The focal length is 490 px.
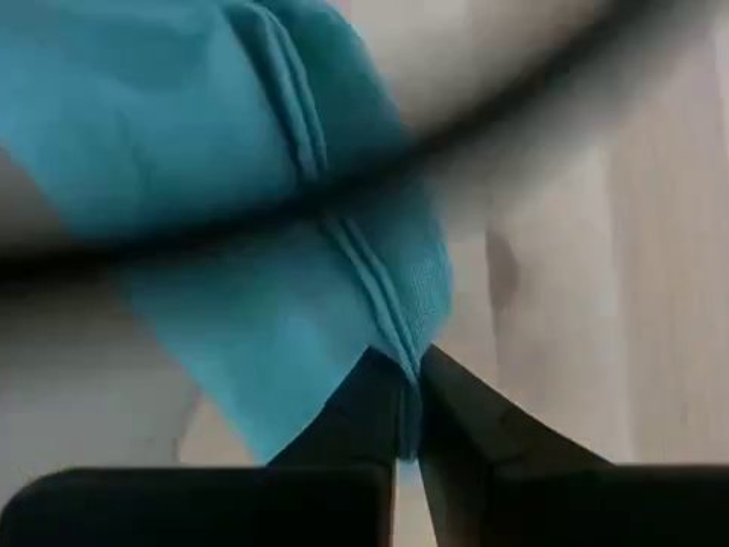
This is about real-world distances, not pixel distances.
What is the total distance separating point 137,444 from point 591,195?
0.605 feet

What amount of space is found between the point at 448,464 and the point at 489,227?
0.384 feet

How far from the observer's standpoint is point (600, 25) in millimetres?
183

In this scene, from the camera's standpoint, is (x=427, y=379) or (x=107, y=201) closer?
(x=427, y=379)

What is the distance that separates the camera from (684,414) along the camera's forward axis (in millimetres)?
168

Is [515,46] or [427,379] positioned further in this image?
[515,46]

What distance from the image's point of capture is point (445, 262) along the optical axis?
174mm

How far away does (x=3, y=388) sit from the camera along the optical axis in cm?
17.5

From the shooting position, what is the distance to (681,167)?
0.177 meters

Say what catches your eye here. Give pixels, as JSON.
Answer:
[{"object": "napkin", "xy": [400, 328]}]

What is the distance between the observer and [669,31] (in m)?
0.182

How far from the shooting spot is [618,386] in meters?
0.169

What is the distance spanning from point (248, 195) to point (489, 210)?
0.087 m

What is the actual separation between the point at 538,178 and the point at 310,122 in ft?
0.275

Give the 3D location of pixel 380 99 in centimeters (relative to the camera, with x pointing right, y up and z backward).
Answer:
(0.6, 6.3, -17.9)

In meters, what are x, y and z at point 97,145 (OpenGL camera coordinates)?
(-0.097, 0.047, -0.175)

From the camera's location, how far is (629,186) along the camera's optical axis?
17.7 centimetres

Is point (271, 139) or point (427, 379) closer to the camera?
point (427, 379)
